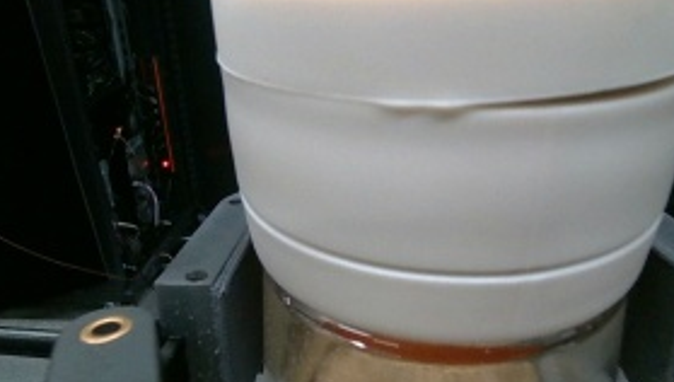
> At which pixel can you see the thick white lid, and how far away, in mm? Answer "absent" if you can't see it.
(462, 136), 50 millimetres
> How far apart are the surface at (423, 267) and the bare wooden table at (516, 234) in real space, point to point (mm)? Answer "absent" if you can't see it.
absent
> Give me the range from the camera to the surface at (175, 13). Use mm.
1829 millimetres
